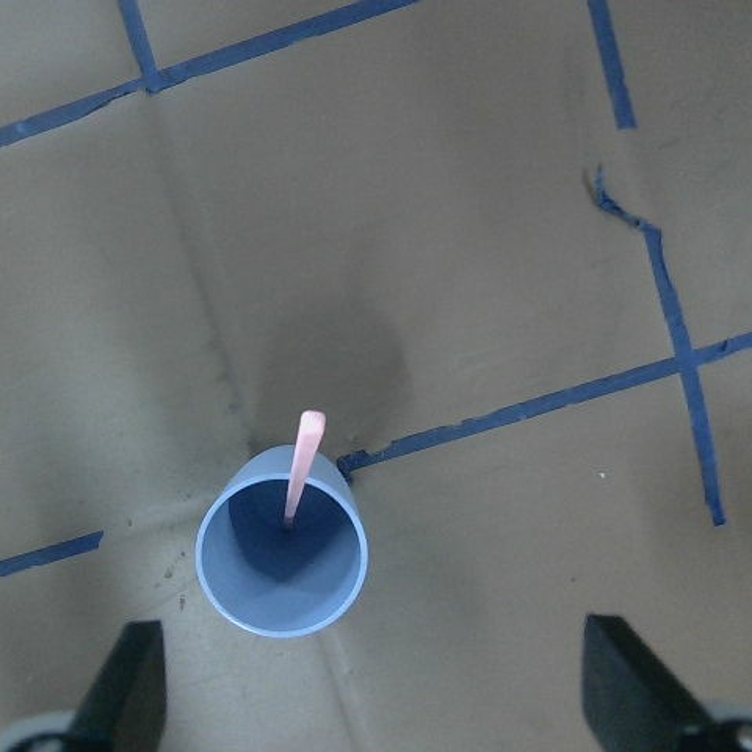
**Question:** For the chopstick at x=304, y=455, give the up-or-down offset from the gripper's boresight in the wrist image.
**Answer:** 0.007 m up

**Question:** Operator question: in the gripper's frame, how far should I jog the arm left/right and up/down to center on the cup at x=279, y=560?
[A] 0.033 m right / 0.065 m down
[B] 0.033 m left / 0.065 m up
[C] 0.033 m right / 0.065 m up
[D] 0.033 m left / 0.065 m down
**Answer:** D

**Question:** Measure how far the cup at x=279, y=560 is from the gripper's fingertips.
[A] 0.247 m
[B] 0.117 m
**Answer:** A

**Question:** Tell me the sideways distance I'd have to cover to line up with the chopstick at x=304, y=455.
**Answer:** 0.018 m left

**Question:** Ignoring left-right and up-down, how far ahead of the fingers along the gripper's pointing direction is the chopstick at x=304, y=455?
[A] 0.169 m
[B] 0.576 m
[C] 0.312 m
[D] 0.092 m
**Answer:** A

